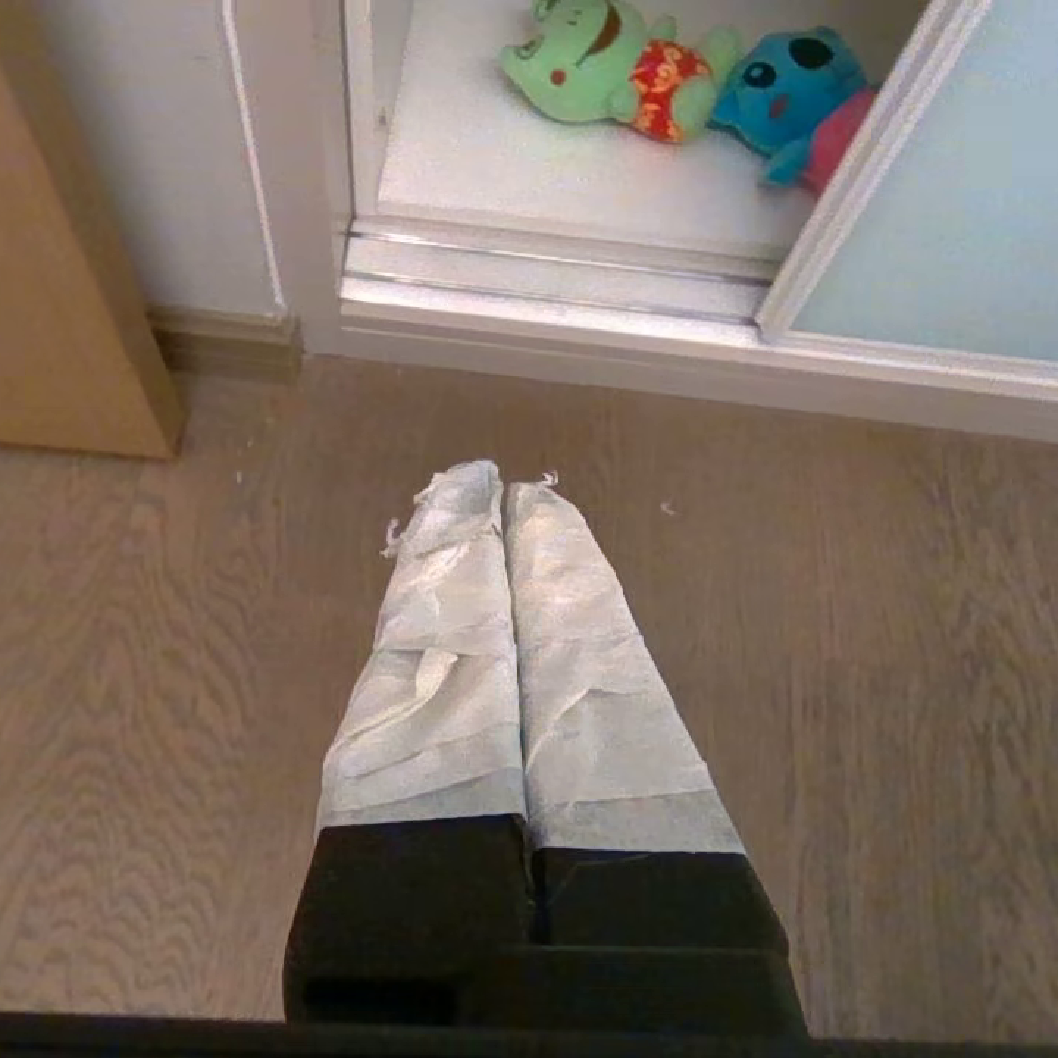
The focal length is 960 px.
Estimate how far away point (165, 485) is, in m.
0.83
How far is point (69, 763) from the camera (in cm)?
73.0
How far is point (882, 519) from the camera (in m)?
0.83
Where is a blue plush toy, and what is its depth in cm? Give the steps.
Position in the image: (783, 90)
Edges: (738, 64), (823, 122)
Apparent size = sqrt((823 - 738)^2 + (122 - 64)^2) = 103 px
Real size ≈ 9.2 cm
Depth = focal length * real size / apparent size = 960 * 9.2 / 103 = 85.7 cm
